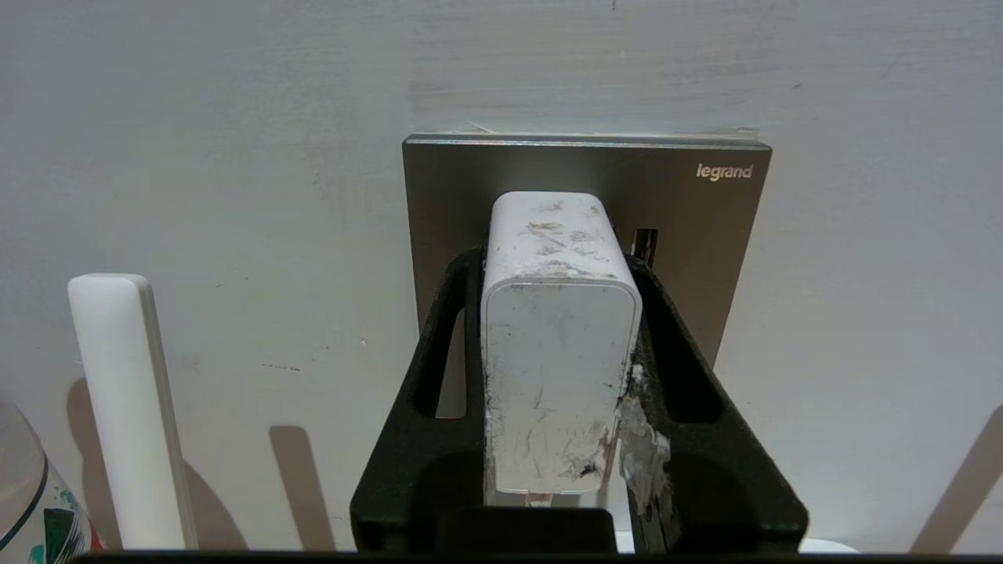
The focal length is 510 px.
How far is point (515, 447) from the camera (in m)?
0.117
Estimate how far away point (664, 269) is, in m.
0.130
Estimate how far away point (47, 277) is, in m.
0.152
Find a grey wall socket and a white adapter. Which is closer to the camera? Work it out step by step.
Grey wall socket: at (705, 219), depth ≈ 12.3 cm
White adapter: at (561, 338), depth ≈ 10.1 cm
Compare the depths: 10.1 < 12.3
Closer: white adapter
